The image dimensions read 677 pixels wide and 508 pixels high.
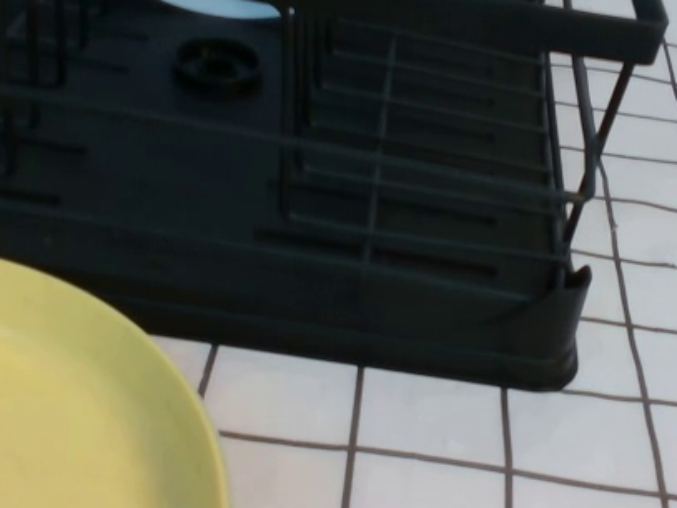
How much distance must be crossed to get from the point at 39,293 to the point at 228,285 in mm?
75

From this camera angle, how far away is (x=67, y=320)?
0.300 meters

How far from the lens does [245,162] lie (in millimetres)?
424

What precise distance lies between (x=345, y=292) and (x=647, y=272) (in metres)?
0.145

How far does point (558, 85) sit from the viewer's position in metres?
0.524

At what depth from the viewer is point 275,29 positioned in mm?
522

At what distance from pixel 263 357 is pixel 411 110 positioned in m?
0.175

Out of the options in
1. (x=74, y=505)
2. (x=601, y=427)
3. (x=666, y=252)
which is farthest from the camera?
(x=666, y=252)

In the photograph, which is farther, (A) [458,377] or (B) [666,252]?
(B) [666,252]

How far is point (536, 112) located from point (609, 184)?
5.4cm

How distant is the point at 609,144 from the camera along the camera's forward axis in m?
0.498

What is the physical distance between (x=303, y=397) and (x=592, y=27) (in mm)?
154

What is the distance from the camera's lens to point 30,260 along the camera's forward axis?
1.168ft

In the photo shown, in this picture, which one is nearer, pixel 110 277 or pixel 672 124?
pixel 110 277

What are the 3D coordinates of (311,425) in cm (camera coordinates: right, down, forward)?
(-0.9, 5.7, 33.3)

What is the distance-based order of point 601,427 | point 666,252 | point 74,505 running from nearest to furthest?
point 74,505, point 601,427, point 666,252

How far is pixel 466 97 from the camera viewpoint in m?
0.497

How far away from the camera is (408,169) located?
0.394 metres

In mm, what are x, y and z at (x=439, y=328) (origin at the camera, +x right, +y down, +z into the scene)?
(36, 27, 356)

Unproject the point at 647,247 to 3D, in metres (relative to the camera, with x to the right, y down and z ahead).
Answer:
(0.136, -0.003, 0.436)

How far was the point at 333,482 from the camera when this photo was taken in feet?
1.039

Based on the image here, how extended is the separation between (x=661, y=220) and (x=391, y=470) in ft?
0.666
